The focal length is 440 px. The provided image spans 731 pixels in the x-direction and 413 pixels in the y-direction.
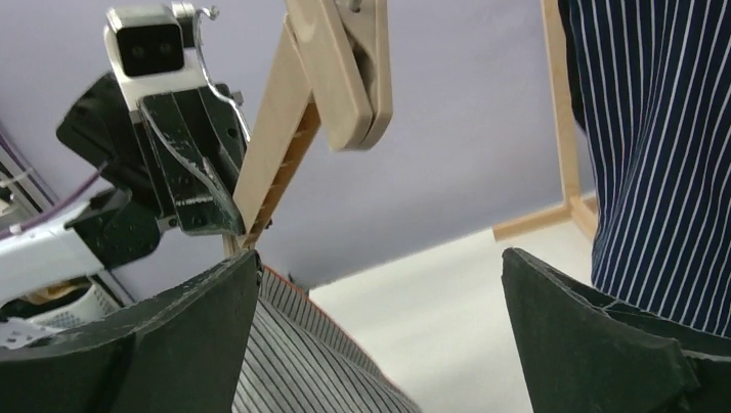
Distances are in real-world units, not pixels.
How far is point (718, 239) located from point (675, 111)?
0.275ft

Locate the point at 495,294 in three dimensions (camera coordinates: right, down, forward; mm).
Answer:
(189, 129, 636)

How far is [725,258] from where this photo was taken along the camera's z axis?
0.806 ft

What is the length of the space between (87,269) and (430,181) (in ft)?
1.777

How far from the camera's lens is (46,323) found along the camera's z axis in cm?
84.0

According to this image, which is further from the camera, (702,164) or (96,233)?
(96,233)

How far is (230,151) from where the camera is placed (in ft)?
0.980

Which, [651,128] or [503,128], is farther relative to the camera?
[503,128]

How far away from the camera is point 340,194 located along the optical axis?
2.600 ft

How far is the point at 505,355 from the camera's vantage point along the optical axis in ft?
1.803

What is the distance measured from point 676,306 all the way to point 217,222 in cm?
29.2

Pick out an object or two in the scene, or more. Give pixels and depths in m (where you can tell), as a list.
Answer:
- grey-white striped underwear (331, 389)
- navy striped underwear (688, 144): 0.221 m

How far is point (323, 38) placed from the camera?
0.366 ft

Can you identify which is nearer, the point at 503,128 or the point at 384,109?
the point at 384,109

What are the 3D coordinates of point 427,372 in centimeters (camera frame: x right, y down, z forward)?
(8.1, 21.6, 56.9)

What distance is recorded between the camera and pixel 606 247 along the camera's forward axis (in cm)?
29.4

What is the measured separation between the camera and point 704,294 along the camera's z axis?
10.10 inches

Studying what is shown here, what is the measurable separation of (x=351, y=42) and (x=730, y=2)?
0.589 ft
